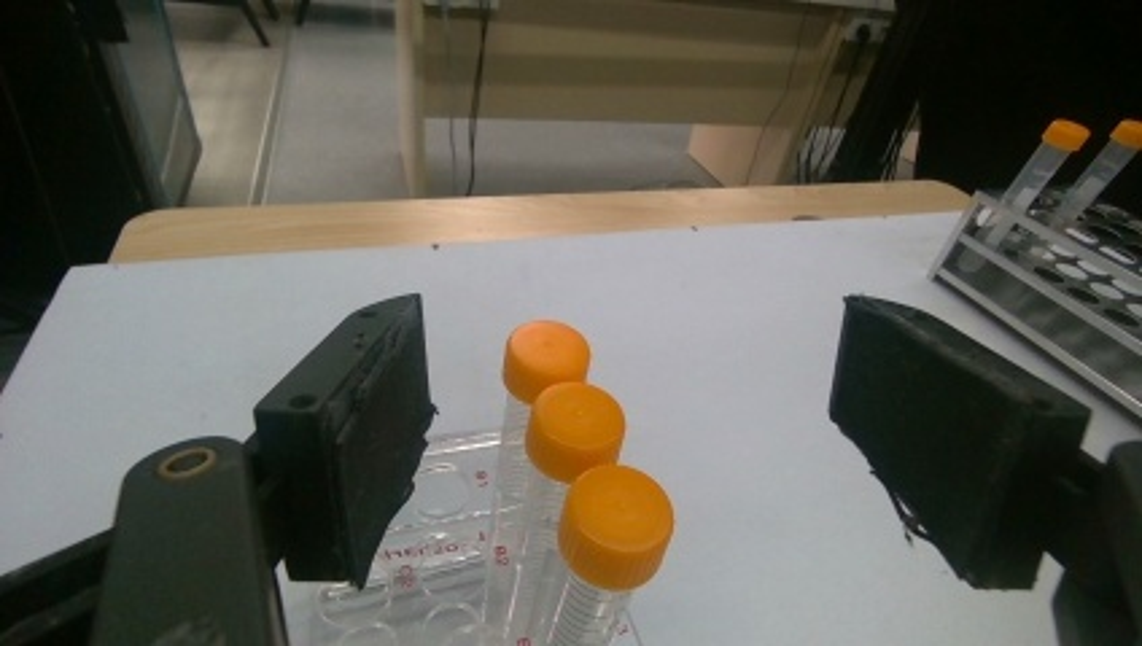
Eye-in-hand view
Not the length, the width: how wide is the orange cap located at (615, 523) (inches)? 0.8
